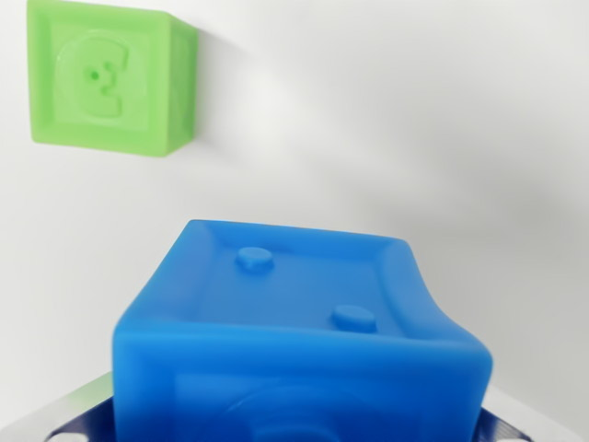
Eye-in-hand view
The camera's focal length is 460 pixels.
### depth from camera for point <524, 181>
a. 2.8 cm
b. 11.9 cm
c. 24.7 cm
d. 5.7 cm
c

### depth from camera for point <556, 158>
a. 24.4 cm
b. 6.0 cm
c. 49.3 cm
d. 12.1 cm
a

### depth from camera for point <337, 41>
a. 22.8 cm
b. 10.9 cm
a

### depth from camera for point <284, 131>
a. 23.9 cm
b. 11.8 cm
a

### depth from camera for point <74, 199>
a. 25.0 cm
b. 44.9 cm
a

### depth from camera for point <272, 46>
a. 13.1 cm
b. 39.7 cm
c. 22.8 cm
c

